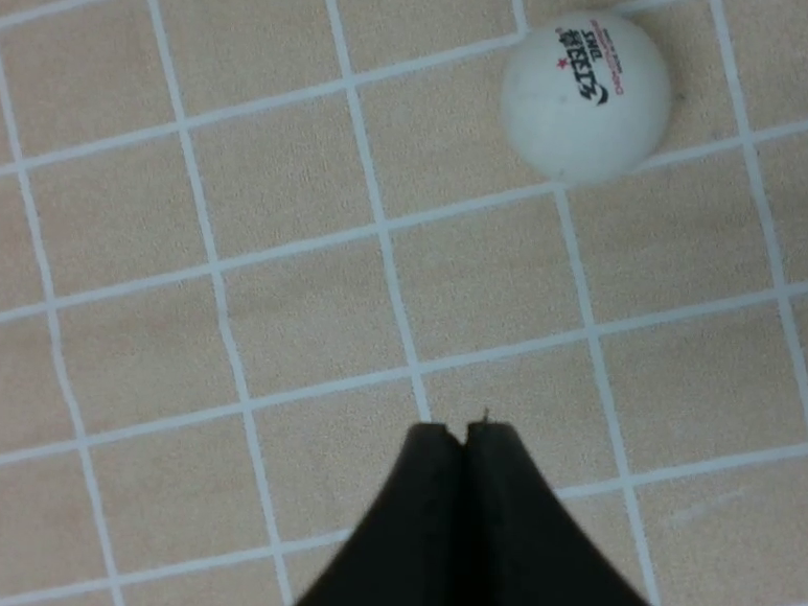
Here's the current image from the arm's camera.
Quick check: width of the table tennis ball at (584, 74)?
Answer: Approx. 0.037 metres
